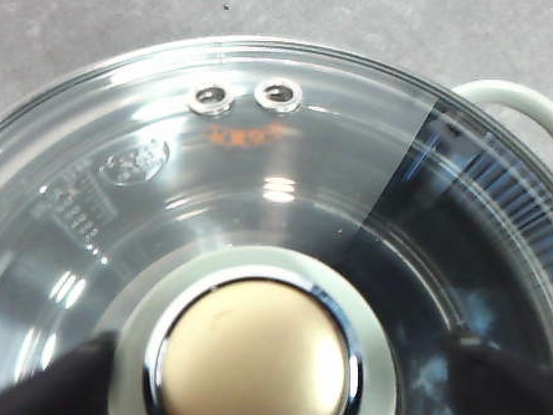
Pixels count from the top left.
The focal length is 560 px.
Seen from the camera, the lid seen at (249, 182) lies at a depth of 22.0 cm.
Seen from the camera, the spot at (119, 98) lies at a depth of 20.4 cm.
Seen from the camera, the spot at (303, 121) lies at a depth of 21.1 cm.
